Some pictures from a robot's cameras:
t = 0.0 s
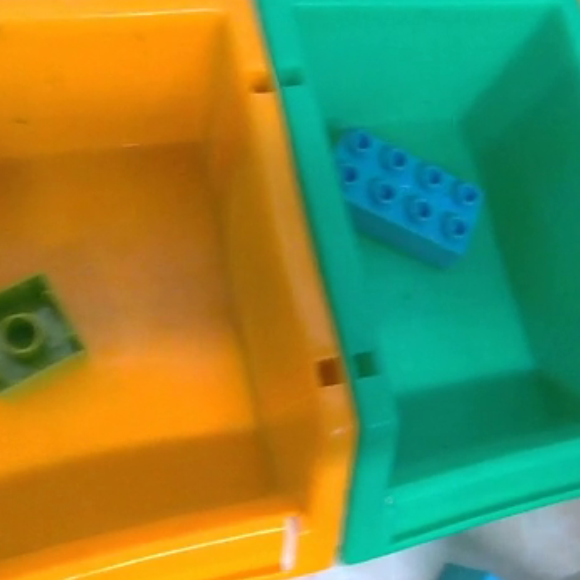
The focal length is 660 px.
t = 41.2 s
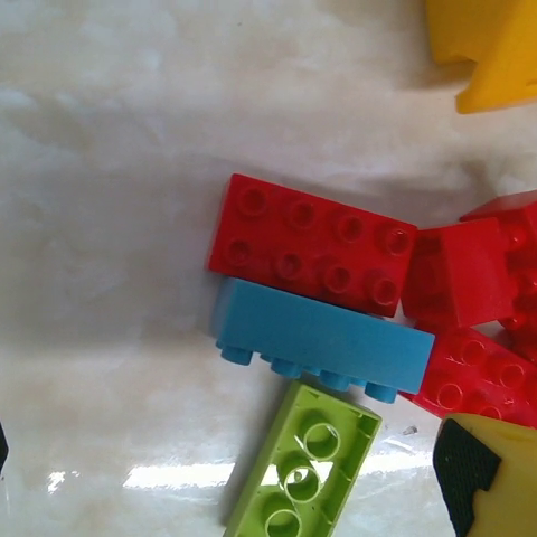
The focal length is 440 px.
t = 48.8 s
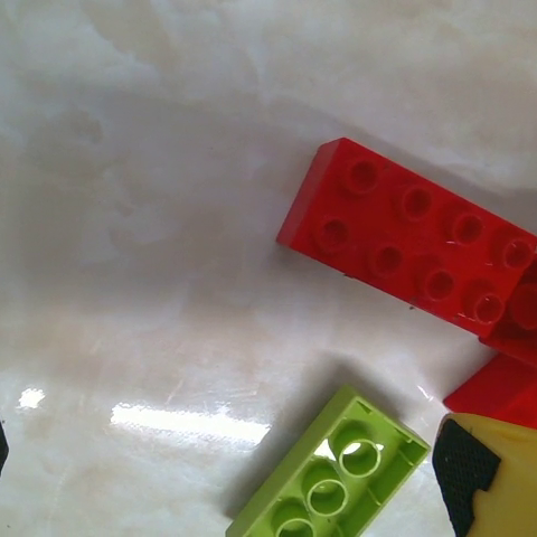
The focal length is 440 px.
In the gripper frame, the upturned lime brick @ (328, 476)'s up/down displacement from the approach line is 0.043 m down.
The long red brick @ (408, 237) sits 0.070 m from the gripper's fingertips.
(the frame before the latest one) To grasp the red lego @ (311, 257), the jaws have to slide right.
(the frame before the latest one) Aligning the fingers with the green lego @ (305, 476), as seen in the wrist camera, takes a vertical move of 0.059 m down.
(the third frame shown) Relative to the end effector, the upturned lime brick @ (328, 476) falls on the right.
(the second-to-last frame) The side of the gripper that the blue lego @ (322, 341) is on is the right.
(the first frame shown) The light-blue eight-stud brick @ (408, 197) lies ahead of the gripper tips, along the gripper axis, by 0.187 m.
